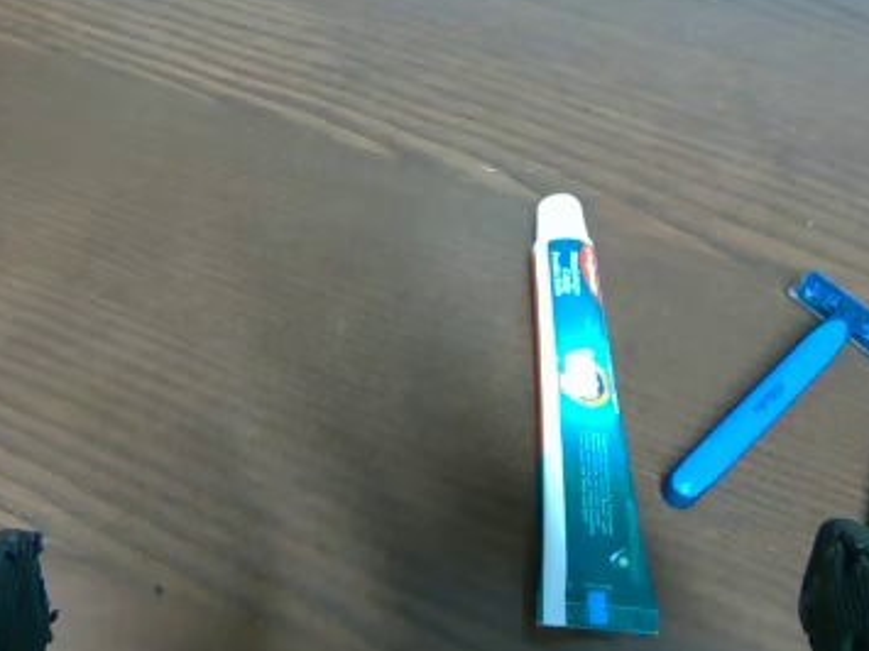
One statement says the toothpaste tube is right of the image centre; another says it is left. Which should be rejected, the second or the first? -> the second
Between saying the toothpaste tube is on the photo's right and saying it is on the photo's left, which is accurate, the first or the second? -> the first
